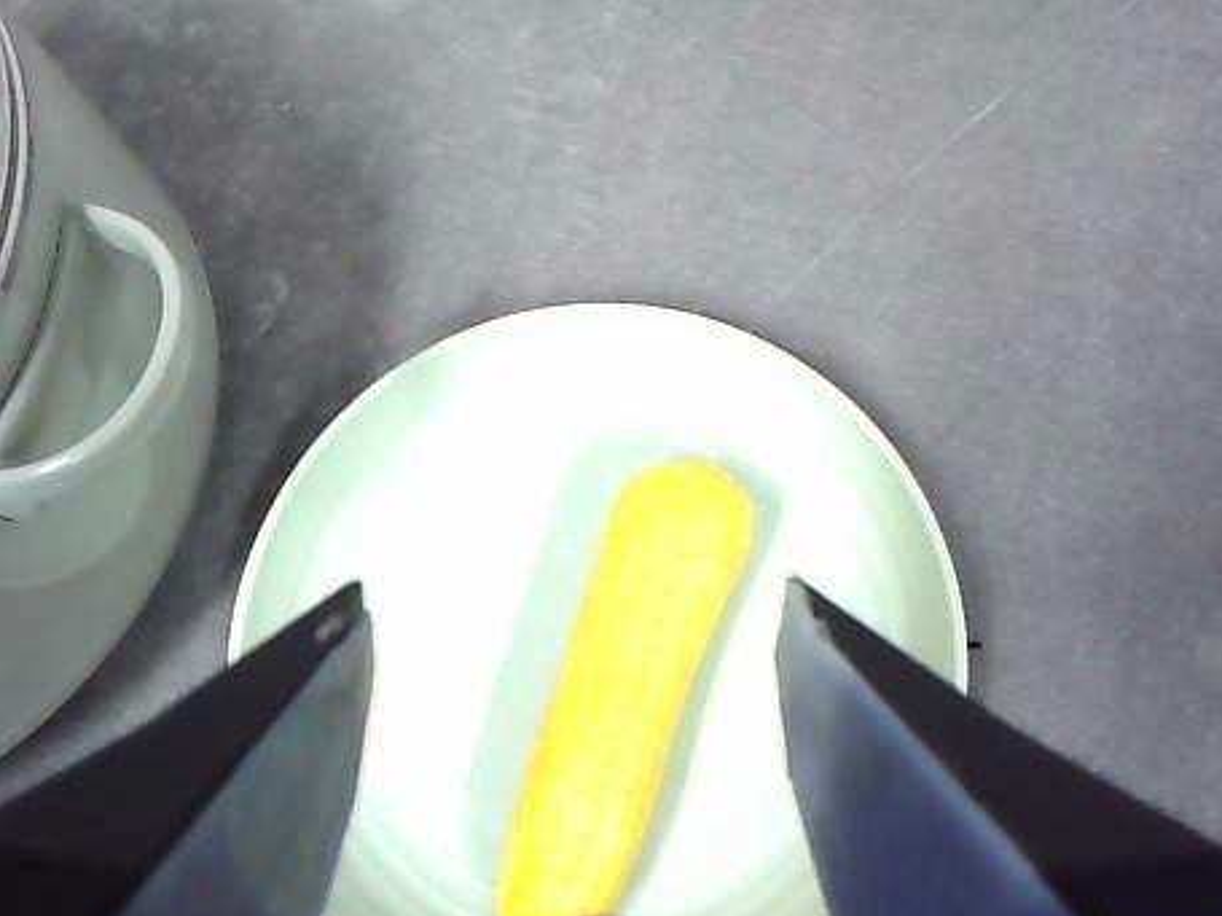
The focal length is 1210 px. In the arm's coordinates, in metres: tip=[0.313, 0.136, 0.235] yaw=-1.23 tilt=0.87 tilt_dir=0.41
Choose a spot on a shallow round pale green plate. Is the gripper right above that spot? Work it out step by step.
Shallow round pale green plate: pixel (457, 490)
Going straight down, the gripper lands at: (626, 844)
Offset right in the picture ≈ -0.051 m
Offset up in the picture ≈ 0.104 m
Picture right, in the arm's axes = (cos(yaw), sin(yaw)) = (cos(-1.23), sin(-1.23)) = (0.334, -0.942)
Picture up, in the arm's axes = (-sin(yaw), cos(yaw)) = (0.942, 0.334)
Move = offset right × picture right + offset up × picture up = -0.051 × (0.334, -0.942) + 0.104 × (0.942, 0.334) = (0.081, 0.083) m
Goal = tip + move = (0.313, 0.136) + (0.081, 0.083) = (0.394, 0.219) m
Distance to move = √(0.081² + 0.083²) = 0.116 m
Lined up (within 0.02 m)? 0.116 ≥ 0.02, so no
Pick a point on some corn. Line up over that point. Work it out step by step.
Corn: pixel (678, 530)
Going straight down, the gripper lands at: (626, 844)
Offset right in the picture ≈ 0.015 m
Offset up in the picture ≈ 0.078 m
Picture right, in the arm's axes = (cos(yaw), sin(yaw)) = (cos(-1.23), sin(-1.23)) = (0.334, -0.942)
Picture up, in the arm's axes = (-sin(yaw), cos(yaw)) = (0.942, 0.334)
Move = offset right × picture right + offset up × picture up = 0.015 × (0.334, -0.942) + 0.078 × (0.942, 0.334) = (0.078, 0.012) m
Goal = tip + move = (0.313, 0.136) + (0.078, 0.012) = (0.391, 0.148) m
Distance to move = √(0.078² + 0.012²) = 0.079 m
Lined up to begin with (within 0.02 m)? 0.079 ≥ 0.02, so no
